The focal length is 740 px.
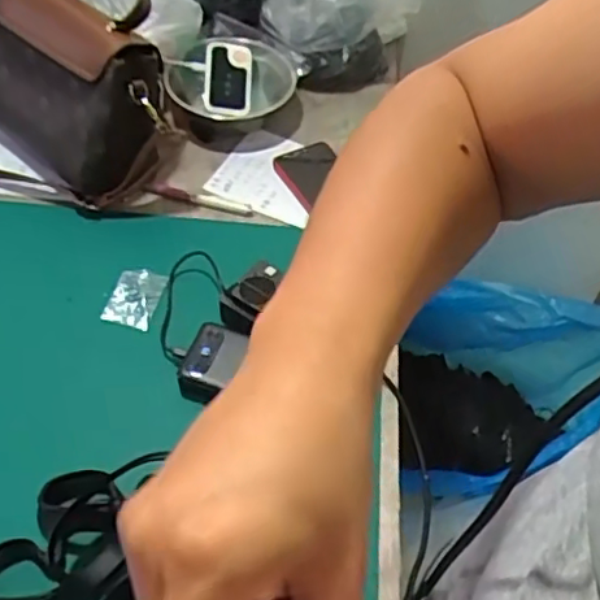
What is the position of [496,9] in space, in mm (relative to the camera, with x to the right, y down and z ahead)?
(310, -457, 1172)

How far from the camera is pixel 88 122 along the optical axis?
0.782m

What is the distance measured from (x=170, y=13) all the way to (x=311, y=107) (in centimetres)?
21.2

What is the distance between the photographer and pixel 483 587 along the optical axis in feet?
1.131

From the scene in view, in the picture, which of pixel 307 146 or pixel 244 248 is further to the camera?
pixel 307 146

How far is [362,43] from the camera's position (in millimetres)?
1020

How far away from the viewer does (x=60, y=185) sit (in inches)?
33.98

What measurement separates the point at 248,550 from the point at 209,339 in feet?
1.818

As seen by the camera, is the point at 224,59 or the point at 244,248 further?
the point at 224,59

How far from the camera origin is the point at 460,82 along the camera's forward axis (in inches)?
14.75

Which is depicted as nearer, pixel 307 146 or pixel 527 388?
pixel 307 146

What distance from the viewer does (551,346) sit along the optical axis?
1.462 meters

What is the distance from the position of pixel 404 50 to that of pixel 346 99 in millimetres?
156

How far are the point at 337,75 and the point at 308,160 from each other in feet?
0.483

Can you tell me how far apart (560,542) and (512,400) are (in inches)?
49.13

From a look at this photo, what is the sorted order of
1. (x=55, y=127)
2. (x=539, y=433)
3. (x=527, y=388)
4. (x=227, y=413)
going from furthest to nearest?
1. (x=527, y=388)
2. (x=539, y=433)
3. (x=55, y=127)
4. (x=227, y=413)

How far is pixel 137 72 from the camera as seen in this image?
780 millimetres

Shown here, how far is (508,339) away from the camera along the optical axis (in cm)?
147.1

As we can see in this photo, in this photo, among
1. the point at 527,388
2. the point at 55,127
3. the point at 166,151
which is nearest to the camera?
the point at 55,127

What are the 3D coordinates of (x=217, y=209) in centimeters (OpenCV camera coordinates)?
(-9.7, -10.6, 87.7)

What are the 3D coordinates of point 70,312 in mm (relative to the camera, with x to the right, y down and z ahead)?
(-243, 13, 792)

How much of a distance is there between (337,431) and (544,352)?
52.82 inches

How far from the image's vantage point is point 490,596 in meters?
0.335
